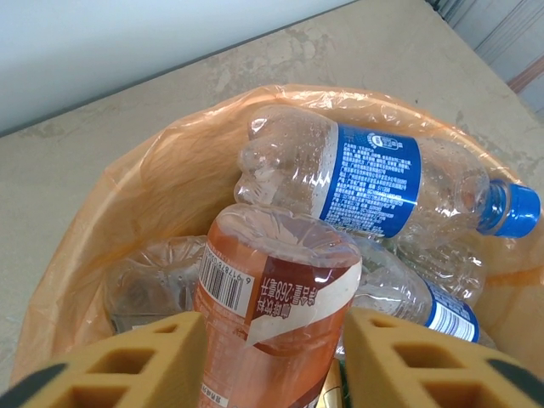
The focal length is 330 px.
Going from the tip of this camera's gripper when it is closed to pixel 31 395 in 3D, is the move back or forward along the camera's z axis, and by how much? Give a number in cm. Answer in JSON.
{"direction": "back", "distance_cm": 3.9}

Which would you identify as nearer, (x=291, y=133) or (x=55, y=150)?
(x=291, y=133)

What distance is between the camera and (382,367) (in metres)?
0.06

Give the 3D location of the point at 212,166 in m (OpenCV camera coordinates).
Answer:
(-0.034, -0.022, 0.201)

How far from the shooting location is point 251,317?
102 millimetres

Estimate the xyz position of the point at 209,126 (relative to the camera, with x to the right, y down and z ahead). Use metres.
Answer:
(-0.029, -0.036, 0.160)

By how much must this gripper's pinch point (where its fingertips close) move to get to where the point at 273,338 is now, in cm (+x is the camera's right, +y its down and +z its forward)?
(0.1, 0.8, 0.8)

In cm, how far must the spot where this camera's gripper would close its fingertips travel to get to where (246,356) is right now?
1.9

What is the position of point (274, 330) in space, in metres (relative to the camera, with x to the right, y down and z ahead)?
(0.002, 0.039, 0.101)

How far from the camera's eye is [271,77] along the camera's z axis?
22.32 inches

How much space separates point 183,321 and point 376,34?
2.347ft

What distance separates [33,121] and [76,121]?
6.6 cm

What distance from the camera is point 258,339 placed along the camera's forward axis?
0.10 meters

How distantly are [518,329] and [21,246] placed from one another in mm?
502

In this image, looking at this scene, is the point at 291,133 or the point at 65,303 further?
the point at 291,133

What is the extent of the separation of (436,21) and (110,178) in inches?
31.33

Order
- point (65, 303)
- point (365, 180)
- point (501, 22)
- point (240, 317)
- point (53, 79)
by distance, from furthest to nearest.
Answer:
point (501, 22), point (53, 79), point (365, 180), point (65, 303), point (240, 317)

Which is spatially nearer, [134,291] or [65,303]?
[65,303]

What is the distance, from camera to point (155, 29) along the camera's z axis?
1.555 feet

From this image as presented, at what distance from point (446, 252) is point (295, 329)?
0.14m

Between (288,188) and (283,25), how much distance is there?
1.863 feet

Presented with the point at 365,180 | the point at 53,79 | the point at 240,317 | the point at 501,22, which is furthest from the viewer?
the point at 501,22

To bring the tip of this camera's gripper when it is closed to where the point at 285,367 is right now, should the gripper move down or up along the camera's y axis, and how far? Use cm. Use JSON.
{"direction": "down", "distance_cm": 1.8}

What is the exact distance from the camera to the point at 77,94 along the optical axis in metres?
0.49

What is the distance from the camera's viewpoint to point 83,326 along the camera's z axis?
0.455ft

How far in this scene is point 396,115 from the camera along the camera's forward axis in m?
0.19

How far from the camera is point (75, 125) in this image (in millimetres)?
472
